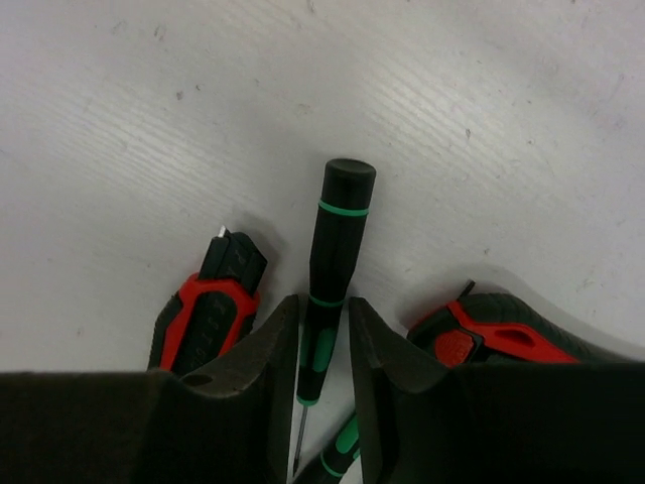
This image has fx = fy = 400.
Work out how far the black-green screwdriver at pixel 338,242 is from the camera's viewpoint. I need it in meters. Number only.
0.128
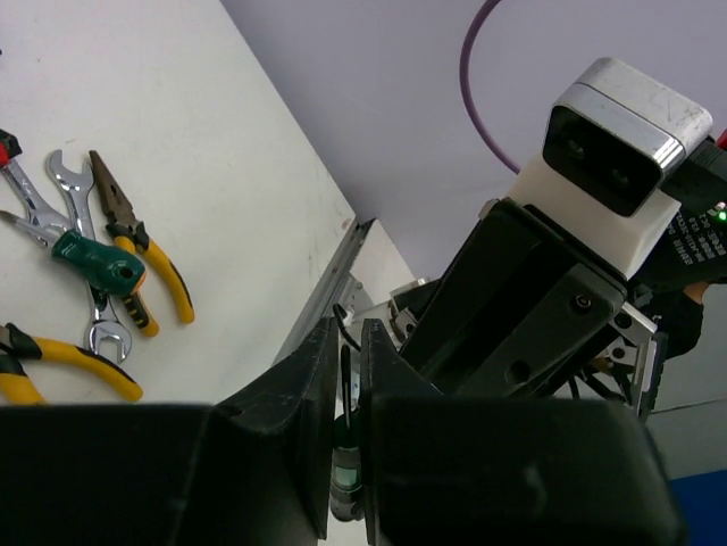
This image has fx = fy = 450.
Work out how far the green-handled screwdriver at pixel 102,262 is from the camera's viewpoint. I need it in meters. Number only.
0.308
